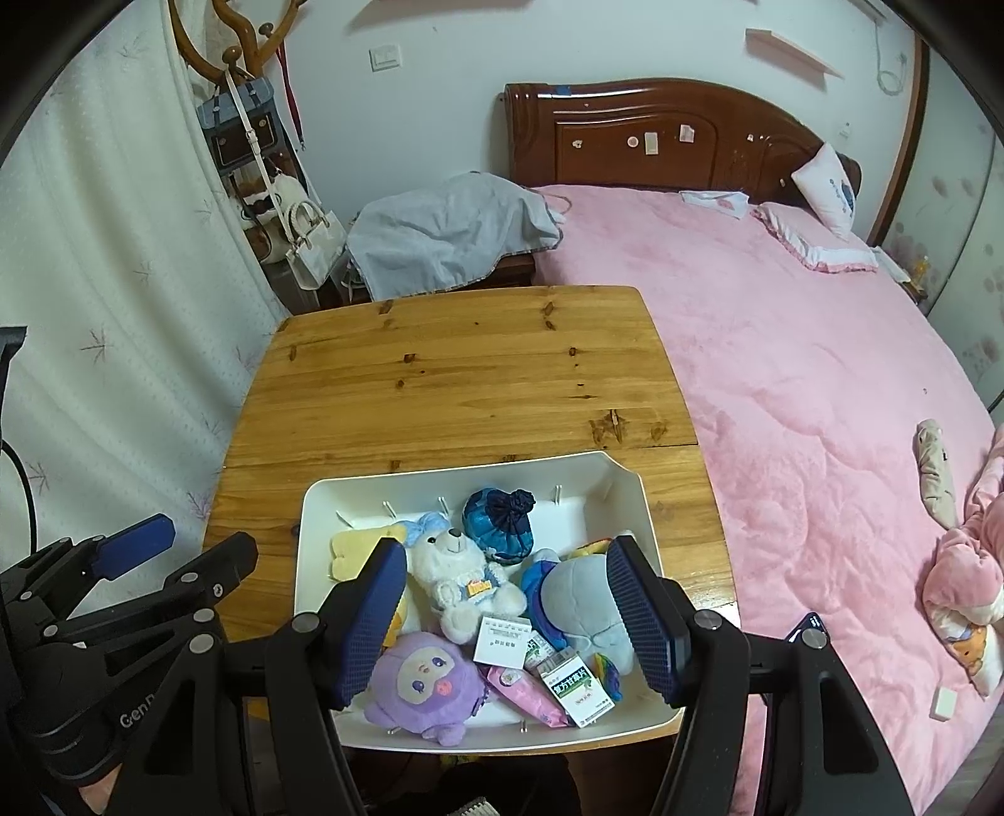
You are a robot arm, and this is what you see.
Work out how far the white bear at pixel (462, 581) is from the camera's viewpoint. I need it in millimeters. 318 mm
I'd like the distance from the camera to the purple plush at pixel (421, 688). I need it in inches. 10.0 in
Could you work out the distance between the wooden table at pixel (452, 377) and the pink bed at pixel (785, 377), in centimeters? 67.5 cm
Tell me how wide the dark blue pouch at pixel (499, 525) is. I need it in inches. 2.5 in
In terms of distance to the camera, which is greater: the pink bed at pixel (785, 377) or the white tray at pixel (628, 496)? The pink bed
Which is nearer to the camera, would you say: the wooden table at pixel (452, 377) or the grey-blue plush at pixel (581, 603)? The grey-blue plush
